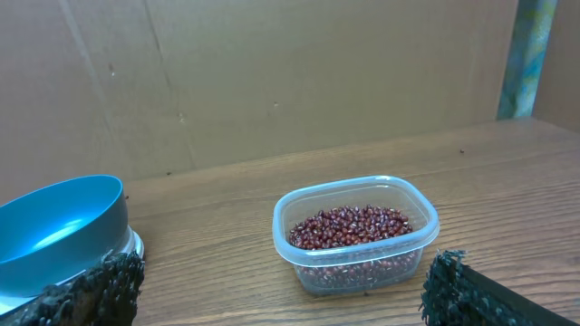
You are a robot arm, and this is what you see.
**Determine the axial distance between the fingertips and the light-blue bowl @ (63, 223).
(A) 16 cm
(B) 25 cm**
B

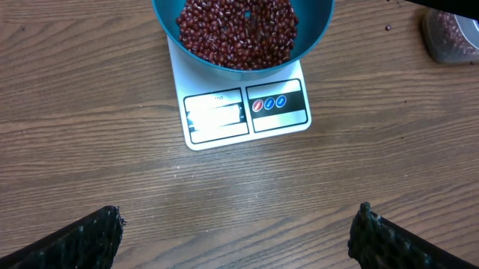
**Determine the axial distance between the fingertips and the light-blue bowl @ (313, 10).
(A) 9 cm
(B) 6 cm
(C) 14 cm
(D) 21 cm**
D

